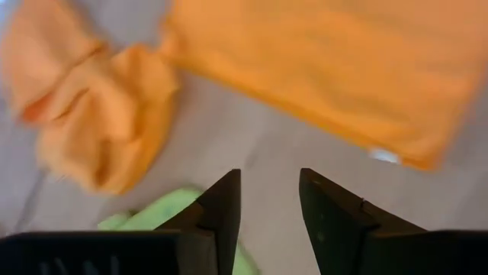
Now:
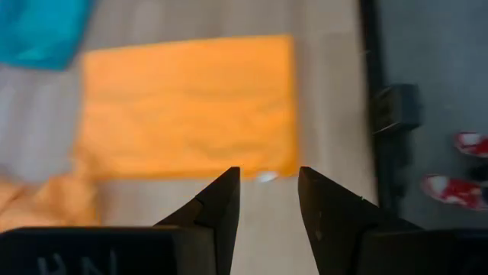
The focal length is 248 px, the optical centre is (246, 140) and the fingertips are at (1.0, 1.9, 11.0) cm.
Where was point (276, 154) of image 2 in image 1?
[415, 136]
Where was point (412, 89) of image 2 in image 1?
out of view
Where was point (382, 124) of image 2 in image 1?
out of view
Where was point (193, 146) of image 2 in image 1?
[314, 79]
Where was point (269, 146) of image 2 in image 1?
[410, 121]
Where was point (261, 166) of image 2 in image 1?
[385, 142]
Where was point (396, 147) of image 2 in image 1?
out of view
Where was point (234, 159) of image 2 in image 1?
[359, 118]
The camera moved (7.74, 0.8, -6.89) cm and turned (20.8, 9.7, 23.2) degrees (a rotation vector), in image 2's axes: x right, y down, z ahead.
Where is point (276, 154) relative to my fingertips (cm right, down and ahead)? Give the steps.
Same point in image 1: (415, 136)
Lens distortion: small
Without the rotation = (415, 136) rotated by (-20.8, -9.7, -23.2) degrees = (365, 168)
Disparity in x = 365 - 276 = 89 px
Pixels from centre = 365 - 246 = 119 px
Depth = (focal length * move right - pixels from centre * move ahead) / disparity = (248 * 7.74 - 119 * (-6.89)) / 89 = (1919.52 - (-819.91)) / 89 = 2739.43 / 89 = 30.8 cm
Right of the camera = (x - centre x) * depth / focal length = (276 - 246) * 30.8 / 248 = 3.7 cm
Down from the camera = (y - centre y) * depth / focal length = (154 - 140) * 30.8 / 248 = 1.7 cm
From the fingertips = (right, down, depth) - fingertips = (3.7, 1.7, 30.8) - (1.0, 1.9, 11.0) = (2.7, -0.2, 19.8) cm
If I closed now, would that point be between the fingertips? no
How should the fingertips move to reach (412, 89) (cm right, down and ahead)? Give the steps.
Same point in image 1: out of view, so can't triangulate
Depth by eye: about 25.4 cm
Right of the camera: about 17.2 cm
Down from the camera: about -5.2 cm
From the fingertips = (right, down, depth) - fingertips = (17.2, -5.2, 25.4) - (1.0, 1.9, 11.0) = (16.2, -7.1, 14.4) cm
If I closed now, would that point be between the fingertips? no
